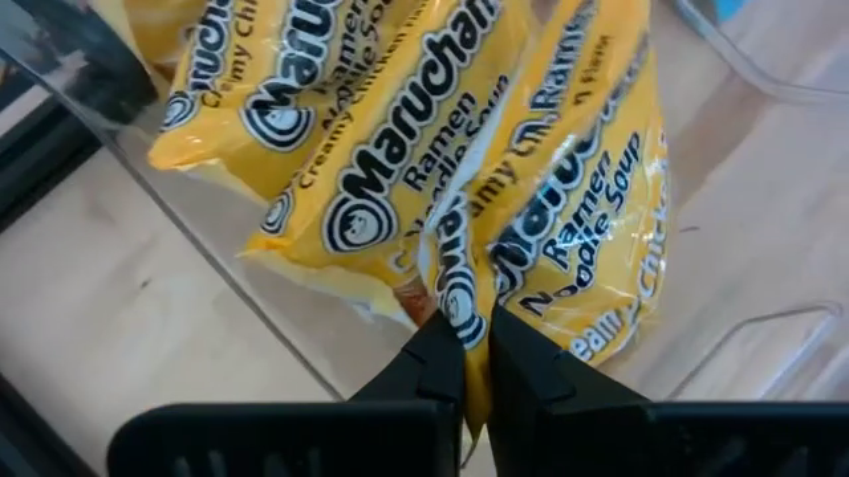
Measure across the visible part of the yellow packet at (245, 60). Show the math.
Physical span ≈ 4.7 cm
Edge pixels: (196, 28), (334, 117)
Apparent span = √((334 − 196)² + (117 − 28)²) = 164 px
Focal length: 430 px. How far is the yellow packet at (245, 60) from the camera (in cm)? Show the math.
Depth = focal length × physical span ÷ apparent span = 430 × 4.7 ÷ 164 = 12.3 cm
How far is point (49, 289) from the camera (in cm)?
20.0
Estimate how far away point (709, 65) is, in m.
0.231
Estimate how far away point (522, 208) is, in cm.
10.7
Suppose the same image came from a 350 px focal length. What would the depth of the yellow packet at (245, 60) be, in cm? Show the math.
Depth = focal length × physical span ÷ apparent span = 350 × 4.7 ÷ 164 = 10.0 cm
